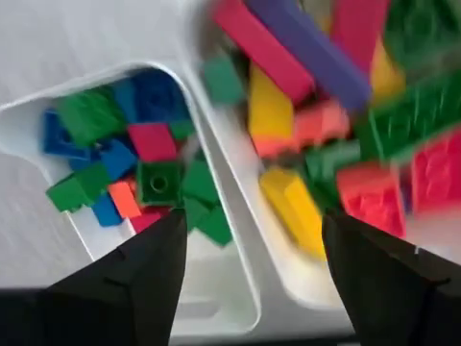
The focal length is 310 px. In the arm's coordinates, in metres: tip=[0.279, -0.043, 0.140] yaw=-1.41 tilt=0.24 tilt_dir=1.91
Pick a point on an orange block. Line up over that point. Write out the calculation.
Orange block: at (368, 182)
Going straight down, the gripper lands at: (276, 140)
Gap right in the image ≈ 0.057 m
Gap up in the image ≈ -0.019 m
Image right, in the arm's axes = (cos(yaw), sin(yaw)) = (cos(-1.41), sin(-1.41)) = (0.160, -0.987)
Image up, in the arm's axes = (-sin(yaw), cos(yaw)) = (0.987, 0.160)
Move = gap right * image right + gap up * image up = 0.057 * (0.160, -0.987) + (-0.019) * (0.987, 0.160) = (-0.010, -0.059) m
Target = tip + move = (0.279, -0.043) + (-0.010, -0.059) = (0.269, -0.102) m
Distance to move = sqrt((-0.010)^2 + (-0.059)^2) = 0.060 m
Lined up to begin with (within 0.02 m)? 0.060 >= 0.02, so no
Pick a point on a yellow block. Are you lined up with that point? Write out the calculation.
Yellow block: at (282, 185)
Going straight down, the gripper lands at: (276, 140)
Gap right in the image ≈ 0.007 m
Gap up in the image ≈ -0.021 m
Image right, in the arm's axes = (cos(yaw), sin(yaw)) = (cos(-1.41), sin(-1.41)) = (0.160, -0.987)
Image up, in the arm's axes = (-sin(yaw), cos(yaw)) = (0.987, 0.160)
Move = gap right * image right + gap up * image up = 0.007 * (0.160, -0.987) + (-0.021) * (0.987, 0.160) = (-0.020, -0.010) m
Target = tip + move = (0.279, -0.043) + (-0.020, -0.010) = (0.259, -0.053) m
Distance to move = sqrt((-0.020)^2 + (-0.010)^2) = 0.022 m
Lined up (within 0.02 m)? 0.022 >= 0.02, so no
